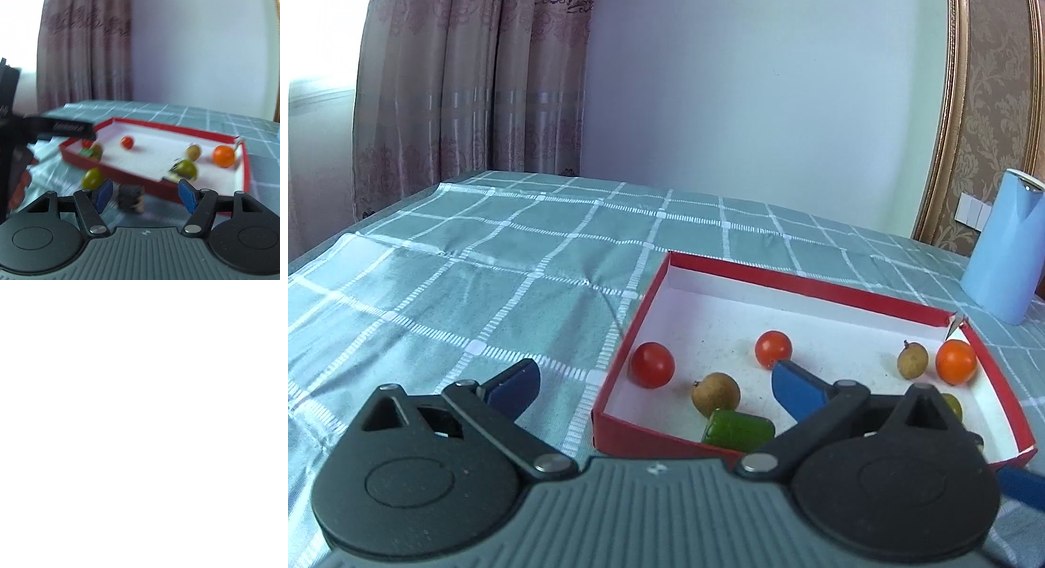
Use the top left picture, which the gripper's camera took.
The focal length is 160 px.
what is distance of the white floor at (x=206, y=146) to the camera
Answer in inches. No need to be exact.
13 inches
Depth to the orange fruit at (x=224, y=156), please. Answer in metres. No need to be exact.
0.25 metres
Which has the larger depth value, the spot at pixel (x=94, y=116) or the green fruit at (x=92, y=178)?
the spot at pixel (x=94, y=116)
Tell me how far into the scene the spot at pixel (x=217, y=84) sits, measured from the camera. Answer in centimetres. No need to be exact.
101 centimetres
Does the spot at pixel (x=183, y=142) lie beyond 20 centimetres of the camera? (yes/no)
yes
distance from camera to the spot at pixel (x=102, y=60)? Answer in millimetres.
1102 millimetres
